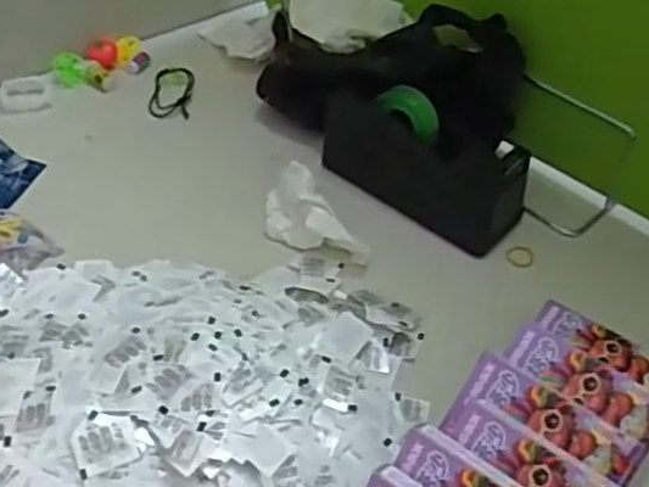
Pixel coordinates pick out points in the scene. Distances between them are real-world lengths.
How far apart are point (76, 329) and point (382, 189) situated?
0.250 meters

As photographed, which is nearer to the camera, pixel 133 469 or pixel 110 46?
pixel 133 469

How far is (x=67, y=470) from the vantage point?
406 millimetres

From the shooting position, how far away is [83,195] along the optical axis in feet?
1.951

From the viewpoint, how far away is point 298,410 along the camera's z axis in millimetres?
438

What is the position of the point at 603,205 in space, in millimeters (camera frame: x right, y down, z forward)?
(210, -29, 607)

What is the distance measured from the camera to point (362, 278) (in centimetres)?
54.7

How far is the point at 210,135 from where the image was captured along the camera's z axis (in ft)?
2.133

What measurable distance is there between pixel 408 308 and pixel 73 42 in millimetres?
476

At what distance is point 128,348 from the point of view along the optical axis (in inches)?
17.72

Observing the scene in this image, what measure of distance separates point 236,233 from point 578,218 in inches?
10.08

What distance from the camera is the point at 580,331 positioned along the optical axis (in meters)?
0.499

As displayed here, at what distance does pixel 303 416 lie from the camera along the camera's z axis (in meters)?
0.440

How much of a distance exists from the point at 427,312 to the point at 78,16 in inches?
19.30

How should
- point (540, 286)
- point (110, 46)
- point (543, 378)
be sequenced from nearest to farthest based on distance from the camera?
point (543, 378) < point (540, 286) < point (110, 46)

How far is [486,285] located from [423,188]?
3.37 inches

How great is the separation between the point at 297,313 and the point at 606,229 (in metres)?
0.250

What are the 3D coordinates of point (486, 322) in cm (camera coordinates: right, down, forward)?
(10.7, 5.2, 53.0)

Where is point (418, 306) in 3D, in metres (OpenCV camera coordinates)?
(0.063, 0.042, 0.535)

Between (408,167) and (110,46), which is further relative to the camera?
(110,46)

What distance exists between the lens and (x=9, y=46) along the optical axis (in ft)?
2.505

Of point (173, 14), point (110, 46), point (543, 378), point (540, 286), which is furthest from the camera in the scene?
point (173, 14)

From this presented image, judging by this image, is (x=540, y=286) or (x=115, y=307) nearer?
(x=115, y=307)
